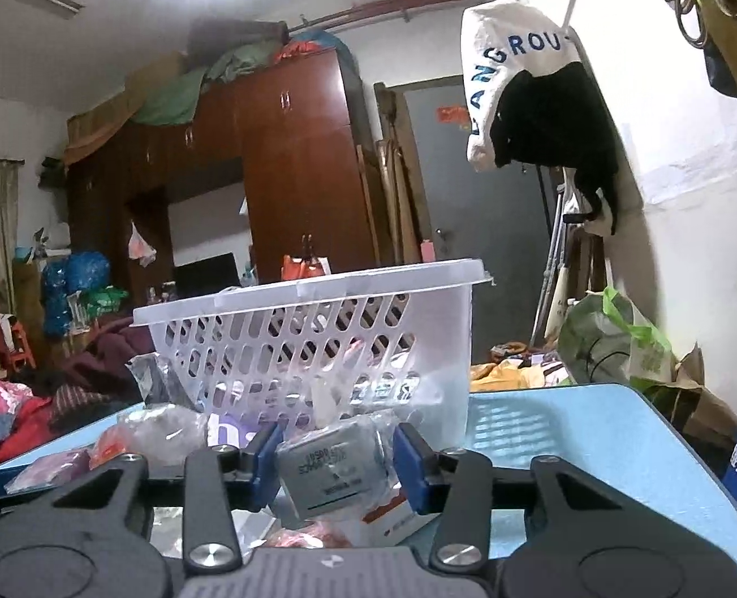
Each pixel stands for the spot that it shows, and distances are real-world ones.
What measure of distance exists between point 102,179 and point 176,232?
847 mm

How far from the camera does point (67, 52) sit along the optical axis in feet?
8.03

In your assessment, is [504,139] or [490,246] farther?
[490,246]

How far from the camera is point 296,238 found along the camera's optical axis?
2.60 metres

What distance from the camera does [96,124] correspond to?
2.95 metres

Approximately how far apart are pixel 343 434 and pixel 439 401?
15.9cm

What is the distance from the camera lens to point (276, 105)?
2.53 metres

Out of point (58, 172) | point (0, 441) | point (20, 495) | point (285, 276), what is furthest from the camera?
point (58, 172)

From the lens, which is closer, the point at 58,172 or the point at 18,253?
the point at 18,253

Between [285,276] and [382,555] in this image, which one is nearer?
[382,555]

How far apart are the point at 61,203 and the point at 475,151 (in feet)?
12.88

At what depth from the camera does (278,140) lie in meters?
2.56

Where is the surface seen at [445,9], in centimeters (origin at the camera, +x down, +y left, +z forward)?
(-227.9, -63.8, 269.9)

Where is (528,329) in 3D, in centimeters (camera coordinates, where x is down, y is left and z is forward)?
(18.7, -104.4, 260.7)

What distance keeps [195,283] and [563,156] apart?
2803 millimetres

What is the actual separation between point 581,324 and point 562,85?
815mm

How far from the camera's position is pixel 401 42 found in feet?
9.28

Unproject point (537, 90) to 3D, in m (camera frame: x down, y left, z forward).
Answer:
(-0.649, -0.527, 1.118)

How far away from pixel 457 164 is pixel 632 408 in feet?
8.41

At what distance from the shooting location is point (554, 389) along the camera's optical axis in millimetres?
368

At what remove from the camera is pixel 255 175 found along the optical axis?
262.7 centimetres

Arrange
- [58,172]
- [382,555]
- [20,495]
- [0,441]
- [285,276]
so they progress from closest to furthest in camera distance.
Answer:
[382,555]
[20,495]
[0,441]
[285,276]
[58,172]

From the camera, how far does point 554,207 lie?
8.365 feet
